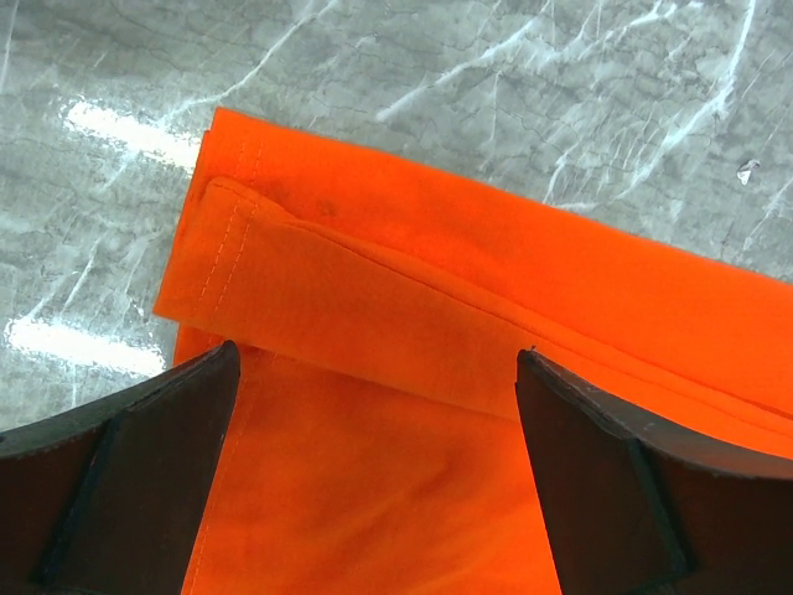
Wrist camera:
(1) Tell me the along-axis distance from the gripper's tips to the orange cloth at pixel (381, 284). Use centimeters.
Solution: 4.1
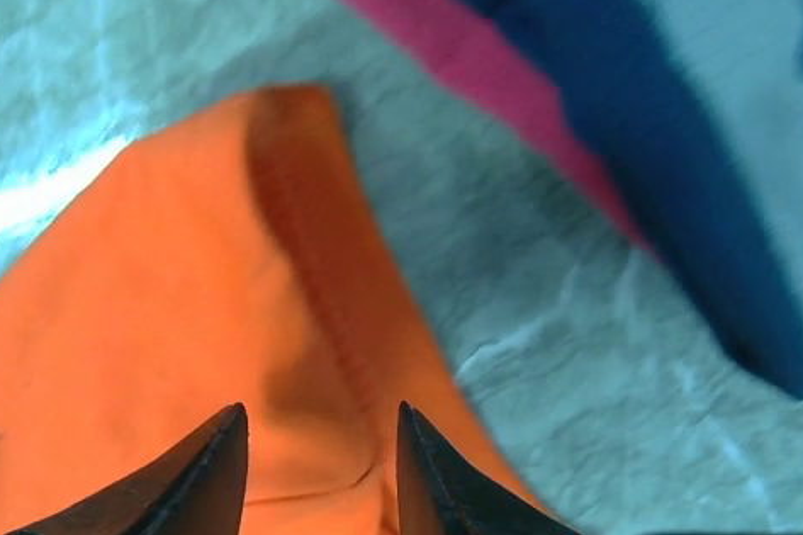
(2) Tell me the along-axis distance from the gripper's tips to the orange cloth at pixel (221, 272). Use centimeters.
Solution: 4.1
